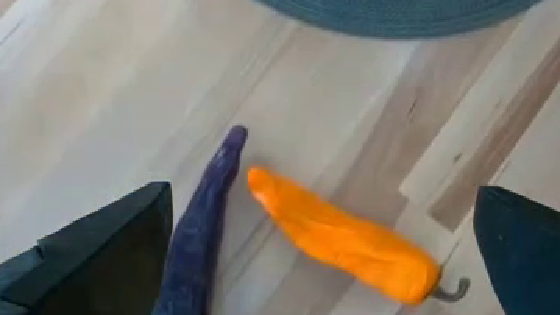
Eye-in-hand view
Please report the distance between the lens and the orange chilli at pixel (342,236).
28.7 centimetres

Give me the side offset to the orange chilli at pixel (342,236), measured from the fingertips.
Right: 2.0 centimetres

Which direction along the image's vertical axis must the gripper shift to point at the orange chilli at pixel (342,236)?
Down

